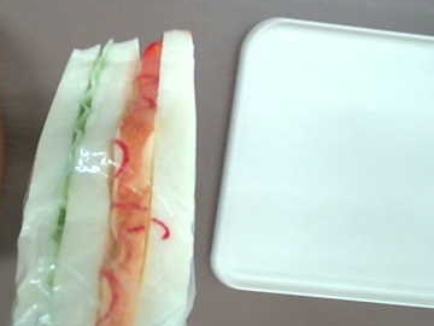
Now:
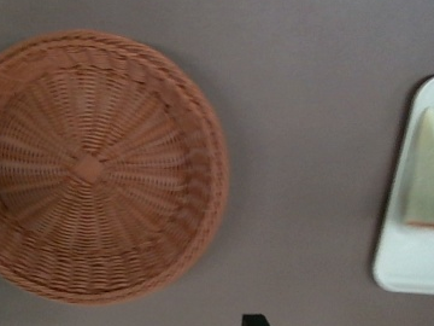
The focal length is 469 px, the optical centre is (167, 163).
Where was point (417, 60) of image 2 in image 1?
[244, 4]
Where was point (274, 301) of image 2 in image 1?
hidden
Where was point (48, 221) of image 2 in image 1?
out of view
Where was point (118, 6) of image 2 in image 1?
out of view
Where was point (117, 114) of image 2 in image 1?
out of view
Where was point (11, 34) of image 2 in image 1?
out of view
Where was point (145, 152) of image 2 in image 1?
out of view
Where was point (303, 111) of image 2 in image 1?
hidden
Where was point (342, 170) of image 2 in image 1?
hidden
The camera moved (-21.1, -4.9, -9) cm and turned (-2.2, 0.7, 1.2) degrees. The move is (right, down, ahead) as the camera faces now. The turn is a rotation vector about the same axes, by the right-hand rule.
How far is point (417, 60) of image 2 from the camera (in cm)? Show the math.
Same point in image 1: (244, 4)
Lens distortion: small
Corrected for the turn = (244, 4) rotated by (2.2, -0.7, -1.2) degrees = (236, -18)
Disparity in x = 236 - 417 = -181 px
Pixels from centre = 236 - 167 = 69 px
Depth = (focal length × move right - pixels from centre × move ahead) / disparity = (469 × (-21.1) - 69 × (-9)) / (-181) = (-9895.9 - (-621)) / (-181) = -9274.9 / (-181) = 51.2 cm
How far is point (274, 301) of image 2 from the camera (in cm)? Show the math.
Same point in image 1: hidden, so can't triangulate
Depth by eye ≈ 58.6 cm
